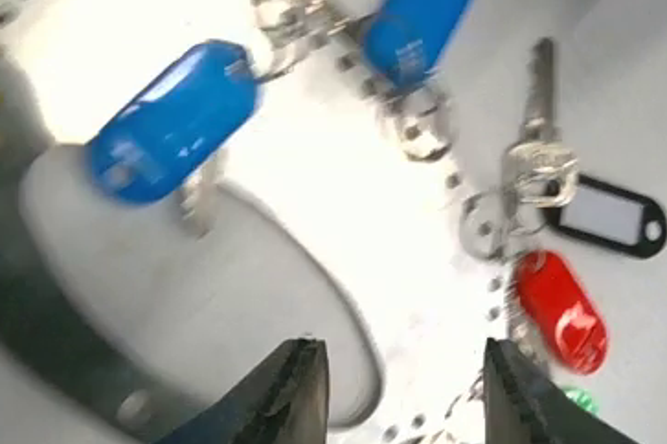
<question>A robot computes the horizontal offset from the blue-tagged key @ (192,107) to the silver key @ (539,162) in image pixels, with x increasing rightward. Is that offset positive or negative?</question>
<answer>positive</answer>
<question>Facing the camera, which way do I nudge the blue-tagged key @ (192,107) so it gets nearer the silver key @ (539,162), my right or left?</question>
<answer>left</answer>
